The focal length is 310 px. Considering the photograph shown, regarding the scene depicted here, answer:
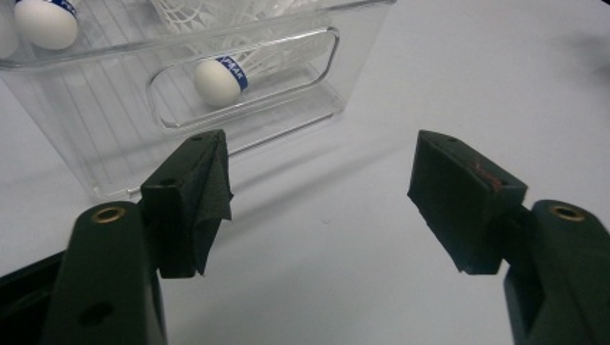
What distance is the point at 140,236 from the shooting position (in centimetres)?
6.6

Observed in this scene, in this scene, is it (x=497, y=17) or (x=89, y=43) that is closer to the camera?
(x=89, y=43)

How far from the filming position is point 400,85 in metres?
0.239

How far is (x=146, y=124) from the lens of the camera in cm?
11.9

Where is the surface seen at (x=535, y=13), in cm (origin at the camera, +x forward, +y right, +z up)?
(38.3, 28.5, 19.7)

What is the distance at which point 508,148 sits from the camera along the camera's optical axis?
0.227m

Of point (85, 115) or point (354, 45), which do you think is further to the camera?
point (354, 45)

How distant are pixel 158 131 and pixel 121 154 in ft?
0.057

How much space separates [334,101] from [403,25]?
15.1 cm

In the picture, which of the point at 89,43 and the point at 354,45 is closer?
the point at 354,45

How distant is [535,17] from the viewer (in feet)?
1.238

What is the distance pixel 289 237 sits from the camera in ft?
0.494

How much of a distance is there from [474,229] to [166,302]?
0.374 feet

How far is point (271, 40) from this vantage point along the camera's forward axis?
0.397 feet

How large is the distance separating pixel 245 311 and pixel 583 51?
452 millimetres

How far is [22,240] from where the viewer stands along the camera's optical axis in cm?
12.3

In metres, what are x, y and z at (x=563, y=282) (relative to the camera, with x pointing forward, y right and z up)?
(0.055, 0.045, -0.019)

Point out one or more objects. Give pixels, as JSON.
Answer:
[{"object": "clear bin", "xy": [94, 135]}]
